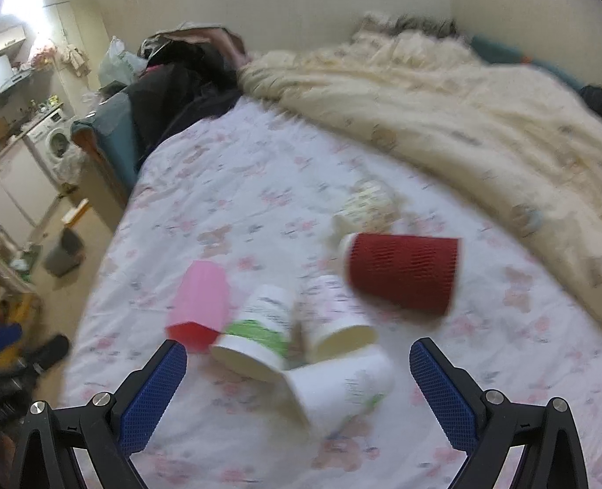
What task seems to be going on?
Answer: The gripper seems to be about to pick up or sort the cups on the bed.
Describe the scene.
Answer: Several cups in pink, dark red, white and green-and-white lie on a pale floral sheet on what looks like a bed, with a cream patterned quilt bunched along the right. Dark bags or clothes sit at the far left edge of the bed, and a front-loading washing machine is visible in the background. Black gripper fingers with blue pads show at the bottom of the view.
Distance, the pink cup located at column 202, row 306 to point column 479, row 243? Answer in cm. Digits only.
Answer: 35.3
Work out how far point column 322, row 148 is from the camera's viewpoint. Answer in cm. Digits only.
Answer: 52.0
